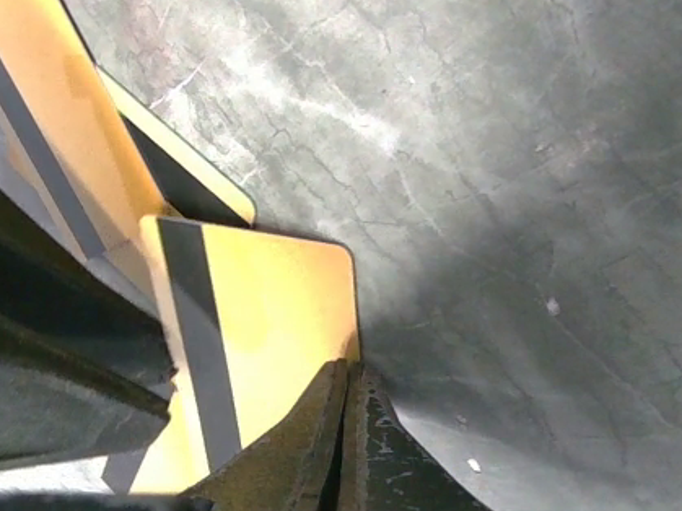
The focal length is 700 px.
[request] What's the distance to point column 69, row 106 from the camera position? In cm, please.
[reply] The camera is 17.8 cm from point column 69, row 106.
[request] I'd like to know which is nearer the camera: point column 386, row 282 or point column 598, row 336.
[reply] Point column 598, row 336 is closer to the camera.
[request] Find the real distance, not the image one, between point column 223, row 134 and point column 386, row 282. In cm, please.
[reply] About 4.6 cm apart.
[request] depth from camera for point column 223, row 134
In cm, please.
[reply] Depth: 14.7 cm.
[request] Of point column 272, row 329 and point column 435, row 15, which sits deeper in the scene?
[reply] point column 272, row 329
